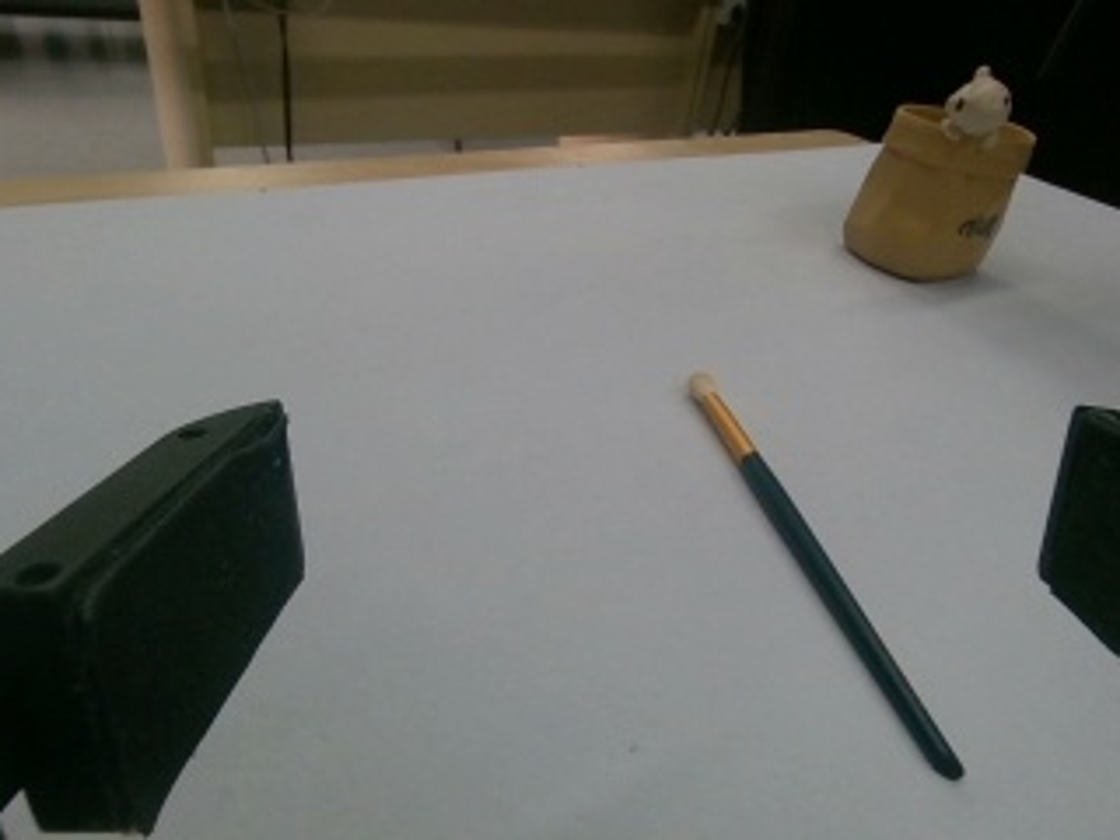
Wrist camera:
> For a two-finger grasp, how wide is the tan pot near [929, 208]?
7.1 centimeters
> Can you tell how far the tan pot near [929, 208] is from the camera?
38.7 centimeters
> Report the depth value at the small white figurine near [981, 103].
35.3 centimeters
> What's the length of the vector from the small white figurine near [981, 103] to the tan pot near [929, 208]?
5.3 centimeters
